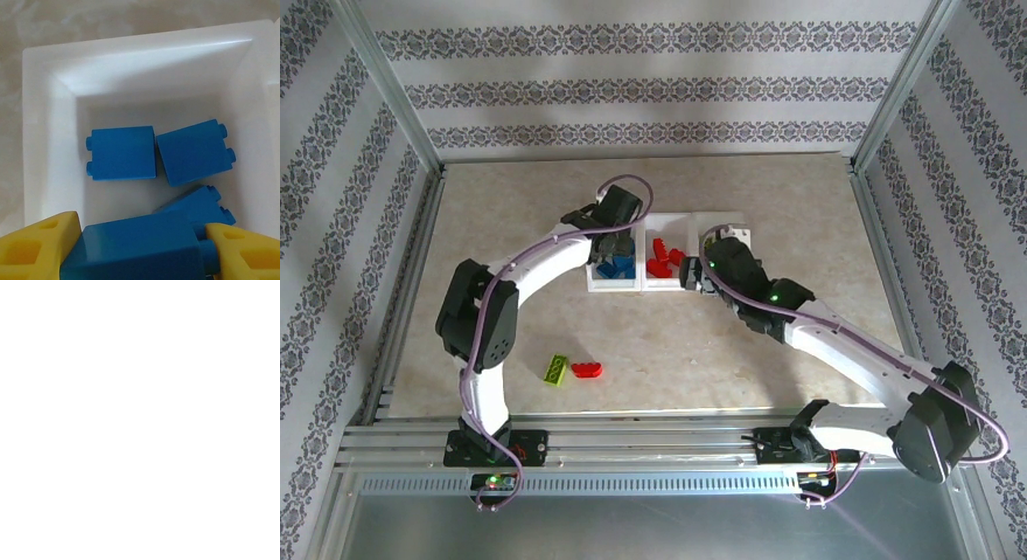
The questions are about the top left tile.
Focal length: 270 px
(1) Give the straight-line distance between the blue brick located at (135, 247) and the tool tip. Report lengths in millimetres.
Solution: 23 mm away.
